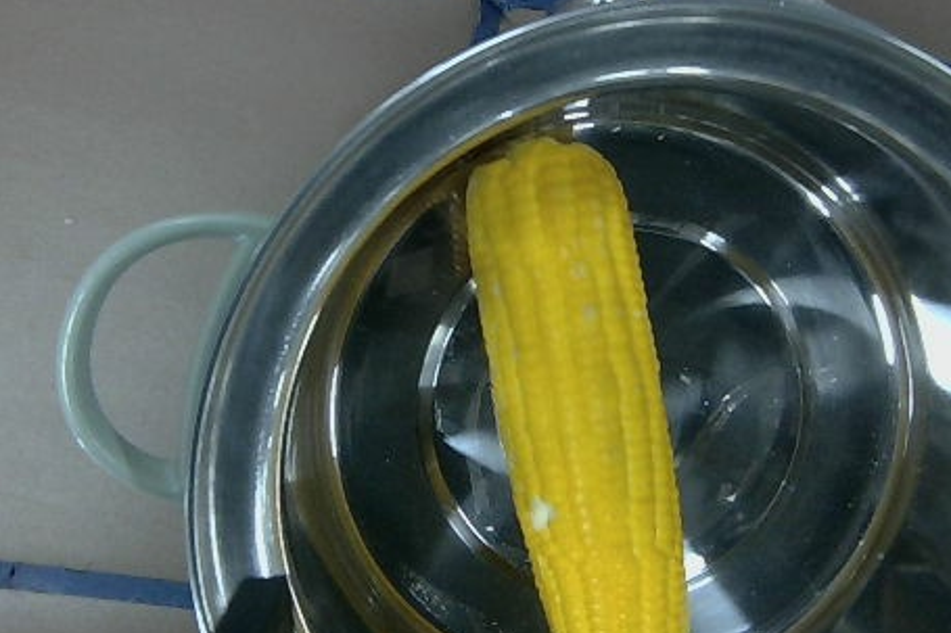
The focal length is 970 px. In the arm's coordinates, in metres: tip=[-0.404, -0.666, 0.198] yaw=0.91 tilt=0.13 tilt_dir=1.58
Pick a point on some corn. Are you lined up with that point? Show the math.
Corn: pixel (580, 412)
Spot straight below the gripper: (511, 442)
Gap right in the picture ≈ 0.018 m
Gap up in the picture ≈ 0.009 m
Picture right, in the arm's axes = (cos(yaw), sin(yaw)) = (cos(0.91), sin(0.91)) = (0.614, 0.790)
Picture up, in the arm's axes = (-sin(yaw), cos(yaw)) = (-0.790, 0.614)
Move = gap right × picture right + gap up × picture up = 0.018 × (0.614, 0.790) + 0.009 × (-0.790, 0.614) = (0.004, 0.020) m
Goal = tip + move = (-0.404, -0.666) + (0.004, 0.020) = (-0.400, -0.646) m
Distance to move = √(0.004² + 0.020²) = 0.02040 m
Lined up (within 0.02 m)? 0.02040 ≥ 0.02, so no
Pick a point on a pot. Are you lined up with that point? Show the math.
Pot: pixel (906, 374)
Spot straight below the gripper: (511, 442)
Gap right in the picture ≈ 0.130 m
Gap up in the picture ≈ 0.010 m
Picture right, in the arm's axes = (cos(yaw), sin(yaw)) = (cos(0.91), sin(0.91)) = (0.614, 0.790)
Picture up, in the arm's axes = (-sin(yaw), cos(yaw)) = (-0.790, 0.614)
Move = gap right × picture right + gap up × picture up = 0.130 × (0.614, 0.790) + 0.010 × (-0.790, 0.614) = (0.072, 0.109) m
Goal = tip + move = (-0.404, -0.666) + (0.072, 0.109) = (-0.332, -0.557) m
Distance to move = √(0.072² + 0.109²) = 0.131 m
Lined up (within 0.02 m)? 0.131 ≥ 0.02, so no
